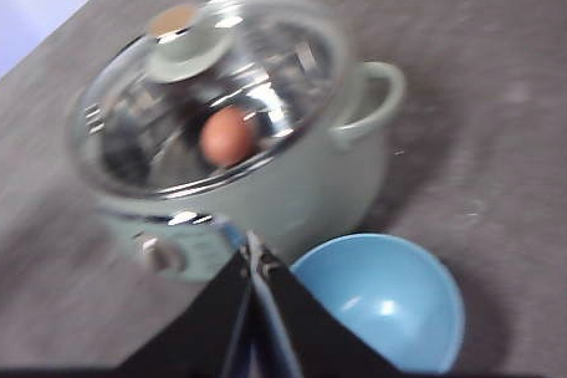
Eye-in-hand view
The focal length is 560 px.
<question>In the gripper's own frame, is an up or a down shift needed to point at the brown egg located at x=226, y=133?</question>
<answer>down</answer>
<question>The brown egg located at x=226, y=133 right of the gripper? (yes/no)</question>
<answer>no</answer>
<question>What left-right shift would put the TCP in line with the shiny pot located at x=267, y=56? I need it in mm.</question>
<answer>right: 13</answer>
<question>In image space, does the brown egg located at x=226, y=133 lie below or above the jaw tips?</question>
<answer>above</answer>
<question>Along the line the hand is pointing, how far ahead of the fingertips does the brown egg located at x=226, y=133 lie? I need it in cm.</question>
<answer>33</answer>
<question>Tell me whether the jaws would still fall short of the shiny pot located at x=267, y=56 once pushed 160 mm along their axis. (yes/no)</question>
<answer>yes</answer>
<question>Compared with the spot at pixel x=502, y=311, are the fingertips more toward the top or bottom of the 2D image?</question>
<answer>top</answer>
